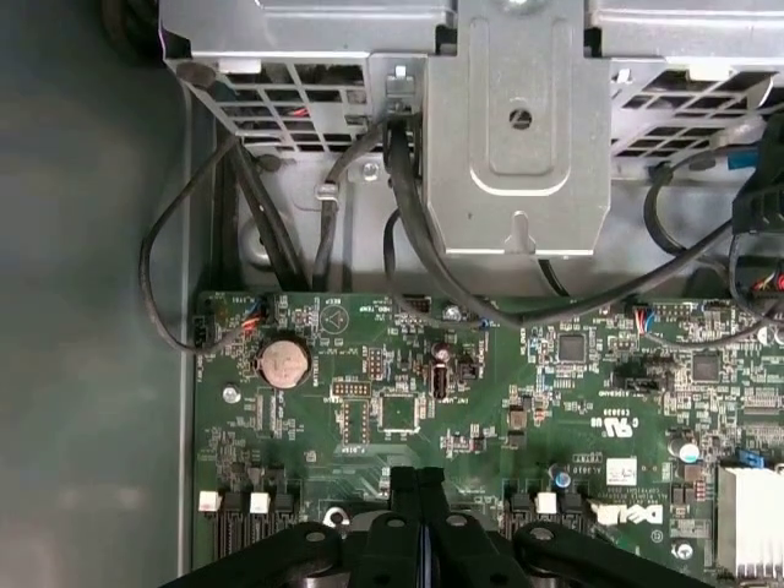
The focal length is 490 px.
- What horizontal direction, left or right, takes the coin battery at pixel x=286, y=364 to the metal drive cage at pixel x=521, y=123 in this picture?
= right
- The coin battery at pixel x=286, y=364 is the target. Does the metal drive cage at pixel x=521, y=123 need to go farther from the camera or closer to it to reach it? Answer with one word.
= farther
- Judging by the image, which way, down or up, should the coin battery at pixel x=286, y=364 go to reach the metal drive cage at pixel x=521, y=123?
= up
